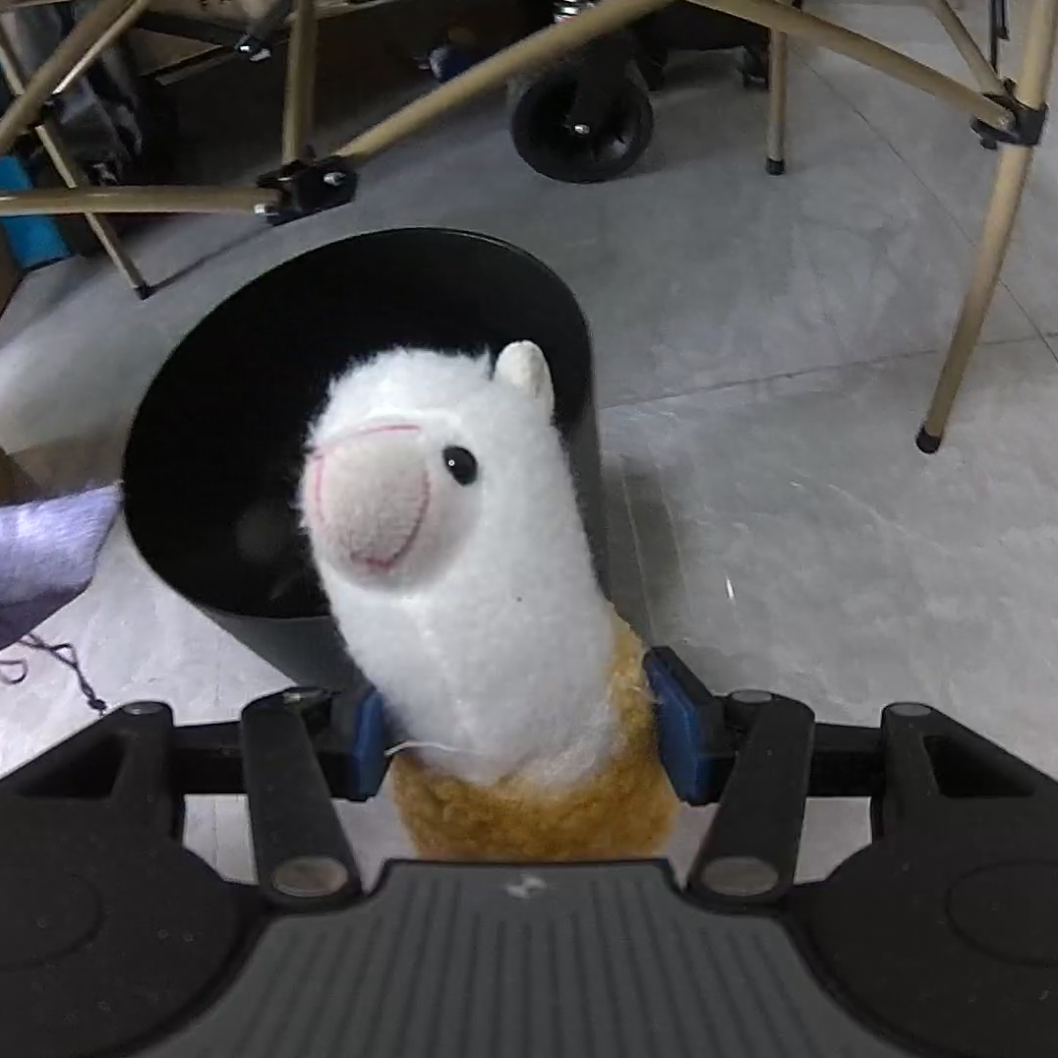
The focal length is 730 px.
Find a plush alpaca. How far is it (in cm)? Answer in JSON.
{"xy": [452, 558], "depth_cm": 10.0}
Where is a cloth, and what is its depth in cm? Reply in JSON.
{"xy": [21, 562], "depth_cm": 23.5}
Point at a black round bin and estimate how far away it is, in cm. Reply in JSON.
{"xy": [211, 465], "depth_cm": 36.9}
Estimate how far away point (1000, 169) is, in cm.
33.9
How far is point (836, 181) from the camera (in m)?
0.775
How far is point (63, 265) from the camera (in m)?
0.965
